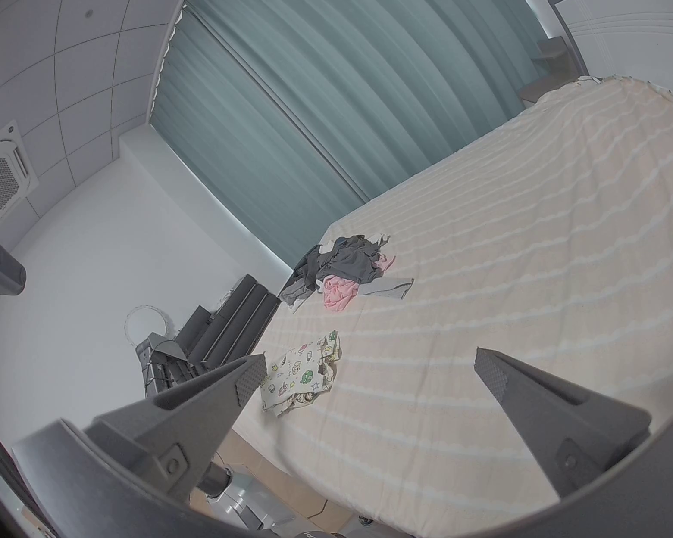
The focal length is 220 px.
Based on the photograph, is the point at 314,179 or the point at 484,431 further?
the point at 314,179

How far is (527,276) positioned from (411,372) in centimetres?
30.8

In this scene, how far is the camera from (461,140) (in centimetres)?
118.0

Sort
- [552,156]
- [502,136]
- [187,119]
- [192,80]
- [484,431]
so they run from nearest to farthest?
[484,431] < [552,156] < [502,136] < [192,80] < [187,119]

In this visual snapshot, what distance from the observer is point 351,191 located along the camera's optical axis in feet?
5.961

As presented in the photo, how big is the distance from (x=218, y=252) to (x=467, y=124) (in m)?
2.768

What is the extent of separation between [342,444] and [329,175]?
5.875 feet

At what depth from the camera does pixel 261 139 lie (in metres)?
1.754

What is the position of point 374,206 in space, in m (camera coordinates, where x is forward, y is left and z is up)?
(1.373, -0.236, 0.393)

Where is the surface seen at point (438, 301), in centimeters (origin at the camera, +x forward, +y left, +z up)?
(50.0, -24.2, -8.2)

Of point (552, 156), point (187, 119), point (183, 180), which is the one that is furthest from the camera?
point (183, 180)

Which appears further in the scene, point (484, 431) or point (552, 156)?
point (552, 156)

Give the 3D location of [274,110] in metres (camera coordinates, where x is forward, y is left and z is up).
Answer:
(1.507, 0.527, 1.239)

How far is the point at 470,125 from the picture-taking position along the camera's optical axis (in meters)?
1.083

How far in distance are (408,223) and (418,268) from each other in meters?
0.308

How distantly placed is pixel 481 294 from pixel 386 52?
146.3 centimetres

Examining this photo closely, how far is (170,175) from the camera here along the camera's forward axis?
2.242m

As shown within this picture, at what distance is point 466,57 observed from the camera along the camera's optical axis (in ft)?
2.611

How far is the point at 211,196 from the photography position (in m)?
2.527

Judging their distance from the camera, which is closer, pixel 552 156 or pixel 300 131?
pixel 552 156

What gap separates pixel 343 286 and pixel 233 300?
2072mm

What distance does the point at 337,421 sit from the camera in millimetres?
475

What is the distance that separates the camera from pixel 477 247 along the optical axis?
50.9 cm
